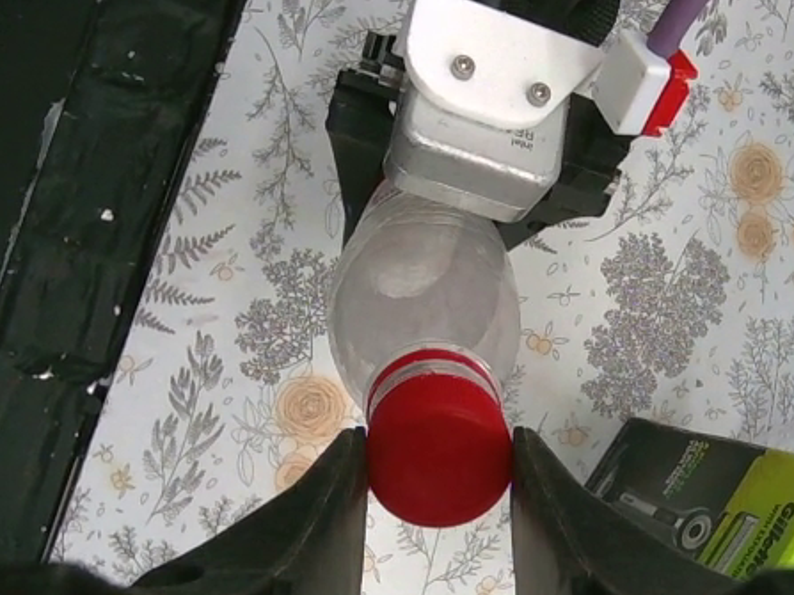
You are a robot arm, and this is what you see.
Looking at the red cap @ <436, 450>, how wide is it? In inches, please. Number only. 1.1
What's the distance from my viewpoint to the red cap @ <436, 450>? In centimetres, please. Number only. 13.7
